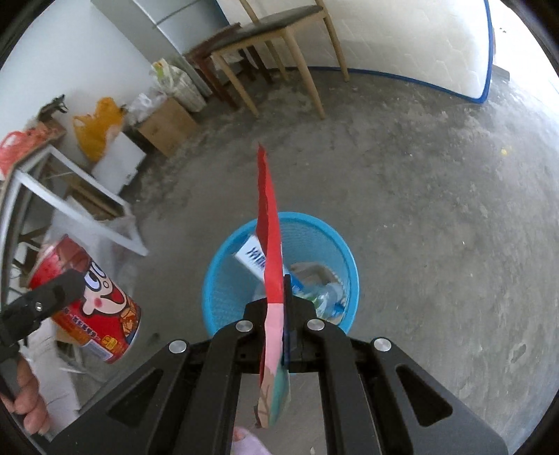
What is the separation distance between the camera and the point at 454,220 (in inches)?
15.44

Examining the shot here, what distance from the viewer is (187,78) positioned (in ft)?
3.55

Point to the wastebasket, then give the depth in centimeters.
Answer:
(224, 280), 35.2 centimeters

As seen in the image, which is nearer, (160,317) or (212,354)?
(212,354)

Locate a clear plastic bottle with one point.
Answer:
(327,298)

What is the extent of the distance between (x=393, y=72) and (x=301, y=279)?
93.8cm

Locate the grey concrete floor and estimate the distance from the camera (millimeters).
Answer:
[419, 210], 444 millimeters

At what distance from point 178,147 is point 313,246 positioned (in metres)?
1.12

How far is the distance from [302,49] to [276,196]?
0.87 m

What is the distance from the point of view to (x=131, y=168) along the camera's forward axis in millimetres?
1163

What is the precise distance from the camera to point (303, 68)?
52.2 cm

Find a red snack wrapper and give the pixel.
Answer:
(271,252)

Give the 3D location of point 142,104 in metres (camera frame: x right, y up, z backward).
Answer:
(-0.758, 0.711, -0.884)

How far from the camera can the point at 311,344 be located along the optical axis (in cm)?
7.2

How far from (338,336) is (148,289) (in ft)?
2.81

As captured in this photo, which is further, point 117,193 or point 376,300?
point 117,193

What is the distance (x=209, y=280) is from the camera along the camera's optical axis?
335 mm

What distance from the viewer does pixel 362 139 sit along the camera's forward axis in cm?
60.4

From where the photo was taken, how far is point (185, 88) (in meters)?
1.11

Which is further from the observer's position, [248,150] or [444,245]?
[248,150]

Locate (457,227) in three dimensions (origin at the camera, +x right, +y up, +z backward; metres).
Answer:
(0.435, 0.008, -0.382)
